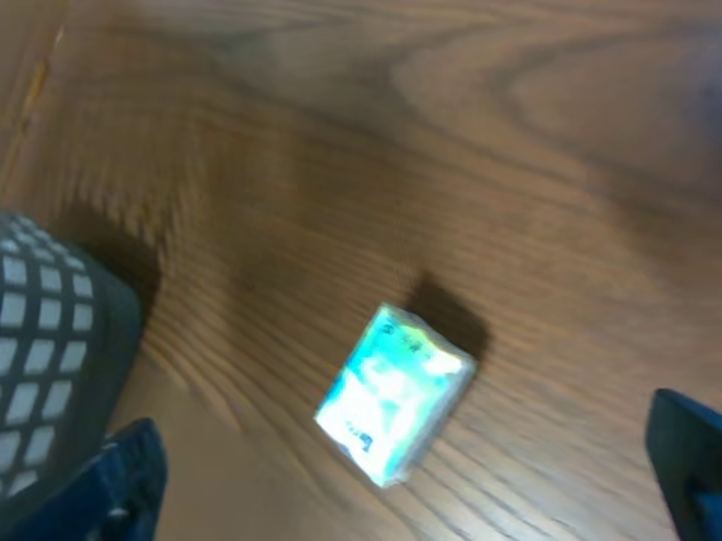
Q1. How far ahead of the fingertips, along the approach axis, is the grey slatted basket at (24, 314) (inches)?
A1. approx. 8.1 inches

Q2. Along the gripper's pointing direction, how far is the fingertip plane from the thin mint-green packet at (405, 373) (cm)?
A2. approx. 11.7 centimeters

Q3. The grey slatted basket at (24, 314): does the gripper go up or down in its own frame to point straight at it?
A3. down

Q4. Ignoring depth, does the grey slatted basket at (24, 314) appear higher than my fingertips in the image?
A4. yes

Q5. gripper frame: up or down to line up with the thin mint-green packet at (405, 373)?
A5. down

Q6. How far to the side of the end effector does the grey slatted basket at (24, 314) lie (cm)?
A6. 24.4 centimeters left

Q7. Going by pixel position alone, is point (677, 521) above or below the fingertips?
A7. below

